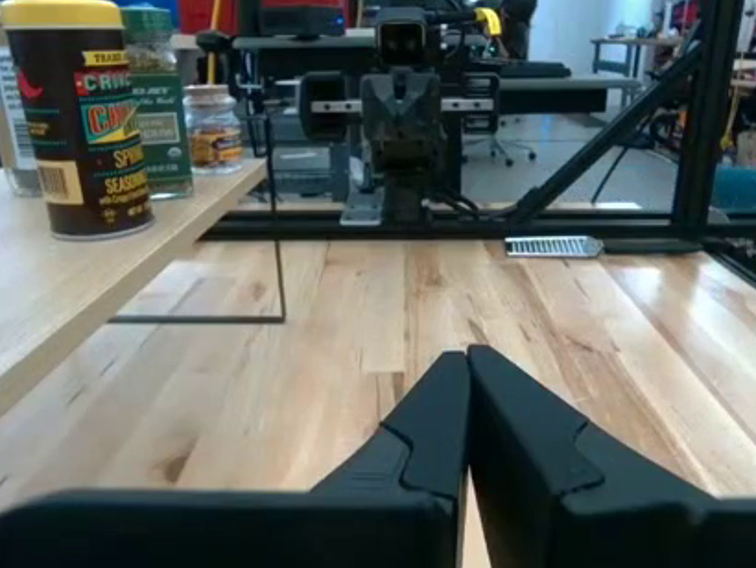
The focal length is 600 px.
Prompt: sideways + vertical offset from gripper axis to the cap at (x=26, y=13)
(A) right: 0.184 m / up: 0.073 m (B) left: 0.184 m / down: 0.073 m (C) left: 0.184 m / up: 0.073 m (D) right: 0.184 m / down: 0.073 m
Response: C

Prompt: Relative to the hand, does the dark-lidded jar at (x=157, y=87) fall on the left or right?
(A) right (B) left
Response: B

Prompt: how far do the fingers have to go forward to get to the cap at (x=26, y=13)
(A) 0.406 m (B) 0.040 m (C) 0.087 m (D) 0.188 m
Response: D

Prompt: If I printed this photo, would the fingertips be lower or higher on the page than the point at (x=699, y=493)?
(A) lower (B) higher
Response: B

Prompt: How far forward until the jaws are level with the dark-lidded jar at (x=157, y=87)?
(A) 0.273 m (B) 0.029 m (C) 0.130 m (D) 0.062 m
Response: A

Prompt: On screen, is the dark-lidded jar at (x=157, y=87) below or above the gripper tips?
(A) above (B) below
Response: A

